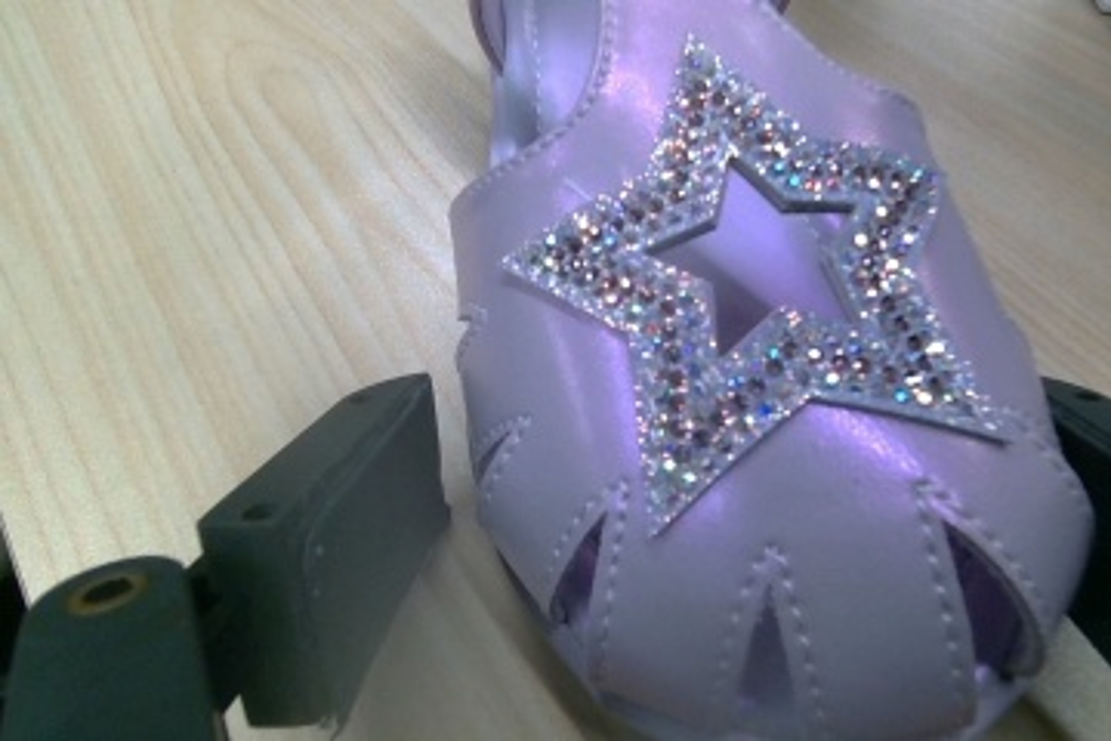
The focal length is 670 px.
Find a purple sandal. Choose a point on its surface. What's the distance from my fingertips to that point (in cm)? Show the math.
Where the fingertips would meet: pixel (706, 408), depth ≈ 11.2 cm
Purple sandal: pixel (788, 514), depth ≈ 5.5 cm
Forward = object depth - fingertip depth = 5.5 - 11.2 = -5.7 cm
Right of the fingertips ≈ 0.2 cm
Down from the fingertips ≈ 0.5 cm
Total distance = sqrt(forward^2 + right^2 + down^2) = sqrt((-5.7)^2 + 0.2^2 + 0.5^2) = 5.7 cm
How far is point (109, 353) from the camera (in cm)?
11.5
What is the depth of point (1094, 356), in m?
0.113
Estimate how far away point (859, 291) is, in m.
0.061
